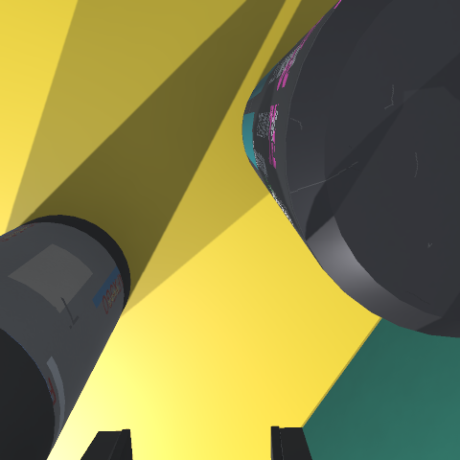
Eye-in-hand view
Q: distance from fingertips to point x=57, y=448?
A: Looks like 14.9 cm.
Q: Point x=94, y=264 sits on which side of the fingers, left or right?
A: Left, judging by the image.
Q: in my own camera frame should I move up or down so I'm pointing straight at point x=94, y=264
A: Up, in its own frame.
